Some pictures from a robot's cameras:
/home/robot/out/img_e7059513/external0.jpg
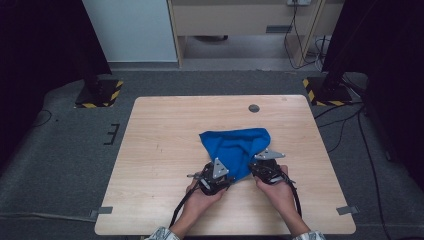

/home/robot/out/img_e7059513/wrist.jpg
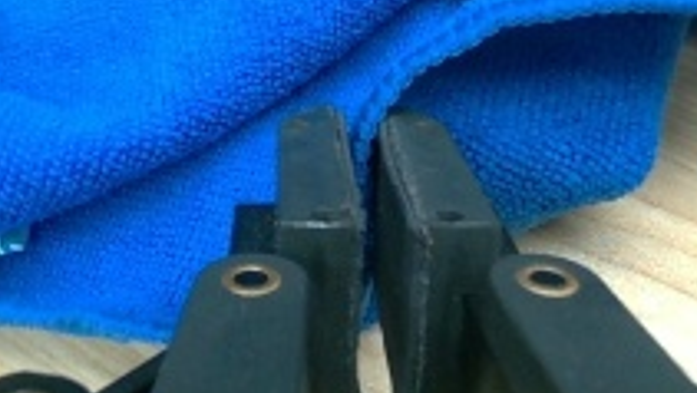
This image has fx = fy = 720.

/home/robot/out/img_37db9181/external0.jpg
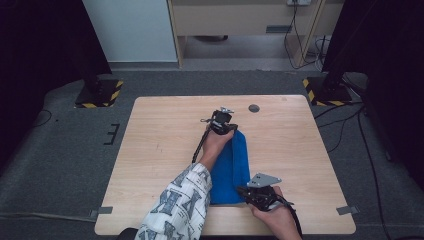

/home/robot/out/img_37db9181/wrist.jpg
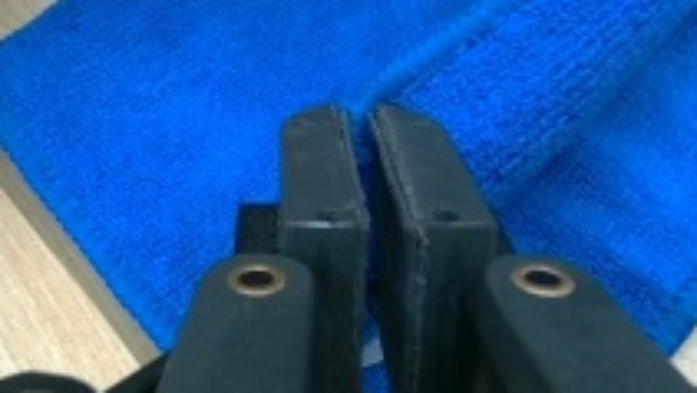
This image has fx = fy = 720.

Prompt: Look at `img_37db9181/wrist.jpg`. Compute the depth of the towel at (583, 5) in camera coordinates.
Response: 145 mm

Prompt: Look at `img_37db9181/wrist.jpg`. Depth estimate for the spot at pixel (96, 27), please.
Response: 175 mm

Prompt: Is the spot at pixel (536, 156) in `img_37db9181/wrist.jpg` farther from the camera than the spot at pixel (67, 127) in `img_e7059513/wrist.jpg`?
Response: Yes

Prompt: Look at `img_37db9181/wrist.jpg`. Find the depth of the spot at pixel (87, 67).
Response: 169 mm

